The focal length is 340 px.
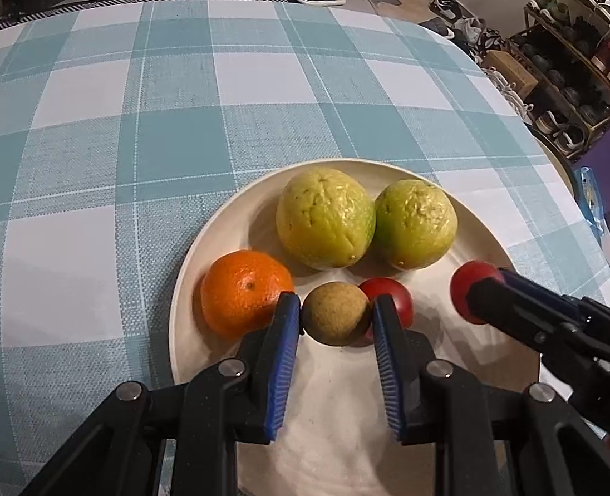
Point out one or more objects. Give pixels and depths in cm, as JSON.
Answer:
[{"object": "shoe rack", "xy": [601, 27], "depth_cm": 82.9}, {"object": "cream plate", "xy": [345, 455], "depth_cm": 14.0}, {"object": "mandarin", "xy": [245, 291], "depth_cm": 13.4}, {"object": "small brown round fruit", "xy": [335, 313], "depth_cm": 11.8}]

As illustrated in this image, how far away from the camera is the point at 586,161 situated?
3.465 ft

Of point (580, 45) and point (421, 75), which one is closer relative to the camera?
point (421, 75)

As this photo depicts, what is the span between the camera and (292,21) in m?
0.306

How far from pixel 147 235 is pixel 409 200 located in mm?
137

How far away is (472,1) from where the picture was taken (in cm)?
165.2

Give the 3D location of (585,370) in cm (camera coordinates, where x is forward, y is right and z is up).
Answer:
(8.4, 9.6, -4.7)

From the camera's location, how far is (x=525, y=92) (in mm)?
1173

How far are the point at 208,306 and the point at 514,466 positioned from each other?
0.389ft

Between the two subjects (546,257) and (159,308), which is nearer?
(159,308)

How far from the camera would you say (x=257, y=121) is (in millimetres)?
226

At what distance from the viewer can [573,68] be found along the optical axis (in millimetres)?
1057

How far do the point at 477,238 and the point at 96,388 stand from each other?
229mm

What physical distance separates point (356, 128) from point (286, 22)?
0.167 m

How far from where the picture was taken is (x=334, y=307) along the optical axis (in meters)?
0.118

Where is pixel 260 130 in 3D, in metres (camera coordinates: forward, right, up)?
(0.223, -0.032, 0.079)

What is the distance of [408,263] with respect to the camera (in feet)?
0.532

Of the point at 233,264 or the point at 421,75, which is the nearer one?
the point at 233,264
